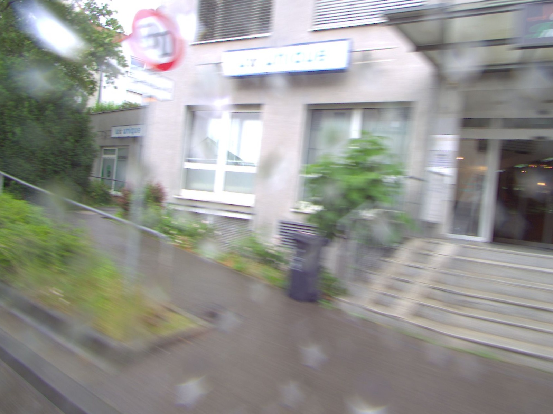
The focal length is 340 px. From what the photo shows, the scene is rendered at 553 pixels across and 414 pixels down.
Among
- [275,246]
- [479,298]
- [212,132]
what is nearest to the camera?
[479,298]

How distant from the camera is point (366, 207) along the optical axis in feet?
16.4

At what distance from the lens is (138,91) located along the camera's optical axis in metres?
3.35

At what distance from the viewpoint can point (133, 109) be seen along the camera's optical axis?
60.9ft

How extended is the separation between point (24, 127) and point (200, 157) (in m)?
4.15

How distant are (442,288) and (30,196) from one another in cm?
987

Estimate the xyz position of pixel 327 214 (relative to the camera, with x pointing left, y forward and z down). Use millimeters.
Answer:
(-821, 5442, 123)

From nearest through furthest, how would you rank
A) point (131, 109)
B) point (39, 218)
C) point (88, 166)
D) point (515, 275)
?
point (515, 275) → point (39, 218) → point (88, 166) → point (131, 109)

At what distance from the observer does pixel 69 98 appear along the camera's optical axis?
34.6ft

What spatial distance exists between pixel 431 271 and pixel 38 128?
9.66 metres

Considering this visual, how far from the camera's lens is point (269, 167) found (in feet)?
26.6

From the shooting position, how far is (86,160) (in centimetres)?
1025

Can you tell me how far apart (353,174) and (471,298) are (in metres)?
2.54

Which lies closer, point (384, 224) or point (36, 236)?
point (36, 236)

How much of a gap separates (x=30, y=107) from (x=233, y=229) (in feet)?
19.3

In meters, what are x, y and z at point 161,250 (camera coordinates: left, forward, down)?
(2.22, 6.77, 0.82)

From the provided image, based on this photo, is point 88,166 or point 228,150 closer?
point 228,150

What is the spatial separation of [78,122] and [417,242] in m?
9.38

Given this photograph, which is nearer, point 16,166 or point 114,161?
point 16,166

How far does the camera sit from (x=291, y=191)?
7828 millimetres

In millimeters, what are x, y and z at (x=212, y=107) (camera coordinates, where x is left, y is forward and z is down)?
(701, 3849, -1057)

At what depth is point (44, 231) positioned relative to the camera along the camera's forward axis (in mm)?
4806

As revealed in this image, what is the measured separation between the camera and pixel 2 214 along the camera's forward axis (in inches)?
208
